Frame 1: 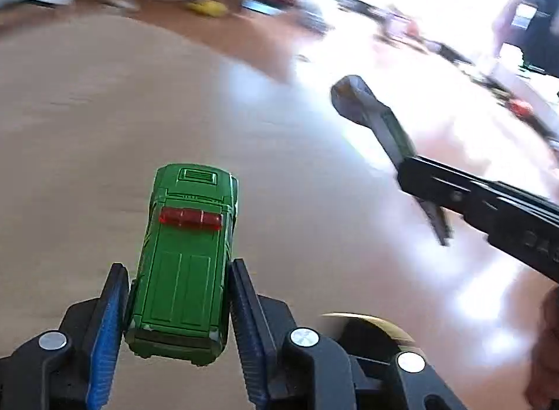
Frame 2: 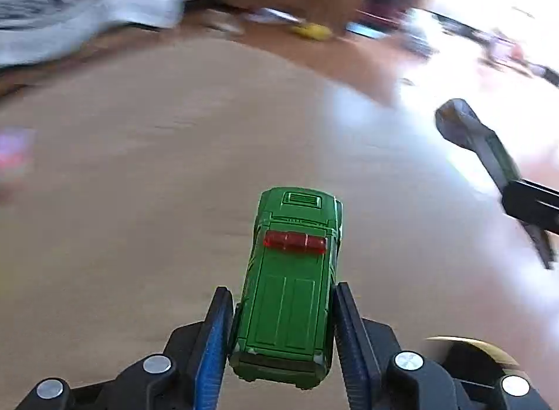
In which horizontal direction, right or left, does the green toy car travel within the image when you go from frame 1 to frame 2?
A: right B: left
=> A
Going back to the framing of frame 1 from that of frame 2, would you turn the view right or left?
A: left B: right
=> B
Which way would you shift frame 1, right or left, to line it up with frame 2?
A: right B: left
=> A
